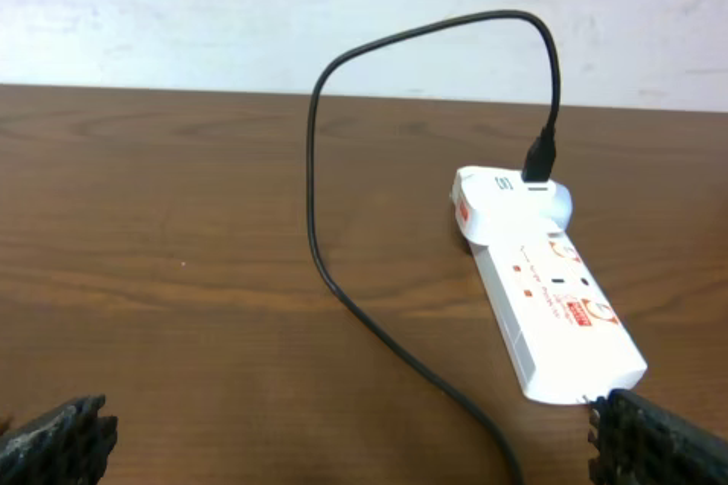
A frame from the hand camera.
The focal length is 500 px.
The adapter measures 5.8 centimeters across.
The estimated depth of the black plug from the camera is 30.4 centimeters.
The segment joining the black plug located at (x=542, y=151) and the adapter located at (x=576, y=356) has a length of 13.2 centimeters.
